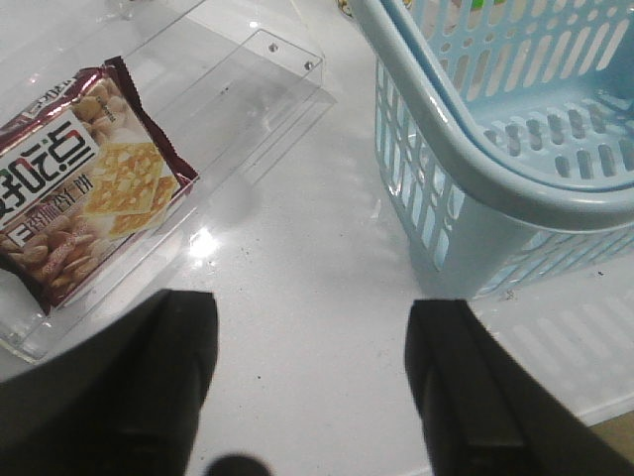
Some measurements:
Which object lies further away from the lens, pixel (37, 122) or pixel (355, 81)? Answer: Probably pixel (355, 81).
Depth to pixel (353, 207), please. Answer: Roughly 415 mm.
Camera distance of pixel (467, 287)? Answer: Looks like 338 mm.
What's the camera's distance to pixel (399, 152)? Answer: Estimated at 356 mm.
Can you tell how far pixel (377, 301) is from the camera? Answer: That's 369 mm.
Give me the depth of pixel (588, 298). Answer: It's 370 mm away.
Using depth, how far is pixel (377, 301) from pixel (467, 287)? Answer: That's roughly 68 mm.
